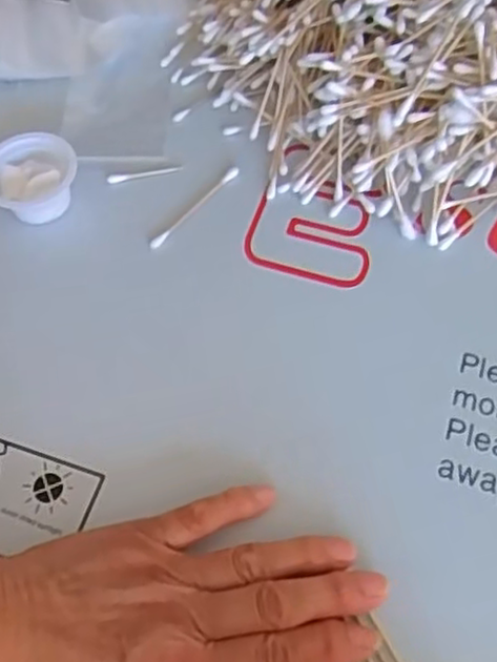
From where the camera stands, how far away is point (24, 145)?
410mm

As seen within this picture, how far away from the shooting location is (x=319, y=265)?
0.40 meters

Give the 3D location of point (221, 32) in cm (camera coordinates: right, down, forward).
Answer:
(-1.7, -19.2, 45.7)

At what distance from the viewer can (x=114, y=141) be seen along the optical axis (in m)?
0.44

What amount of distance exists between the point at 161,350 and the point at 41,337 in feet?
0.22

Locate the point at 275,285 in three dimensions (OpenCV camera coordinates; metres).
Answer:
(0.015, -0.025, 0.394)

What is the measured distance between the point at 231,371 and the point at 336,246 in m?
0.09

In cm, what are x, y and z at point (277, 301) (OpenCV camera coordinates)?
(1.6, -1.6, 39.1)

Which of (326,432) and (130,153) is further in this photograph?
(130,153)

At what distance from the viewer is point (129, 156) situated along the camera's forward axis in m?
0.43

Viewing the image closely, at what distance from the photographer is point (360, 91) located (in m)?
0.39

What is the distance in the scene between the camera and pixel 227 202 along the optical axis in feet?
1.37

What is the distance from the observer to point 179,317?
0.39 metres

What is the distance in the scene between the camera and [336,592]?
30.4cm

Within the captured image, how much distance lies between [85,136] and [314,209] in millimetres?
148

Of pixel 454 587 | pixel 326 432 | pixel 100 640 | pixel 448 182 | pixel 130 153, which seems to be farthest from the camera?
pixel 130 153

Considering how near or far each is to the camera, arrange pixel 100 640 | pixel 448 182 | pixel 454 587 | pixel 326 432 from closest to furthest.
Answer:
pixel 100 640
pixel 454 587
pixel 326 432
pixel 448 182

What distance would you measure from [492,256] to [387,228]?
0.06 meters

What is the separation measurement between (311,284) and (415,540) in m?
0.14

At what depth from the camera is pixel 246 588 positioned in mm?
303

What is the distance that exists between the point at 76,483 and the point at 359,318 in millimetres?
166

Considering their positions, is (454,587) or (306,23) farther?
(306,23)
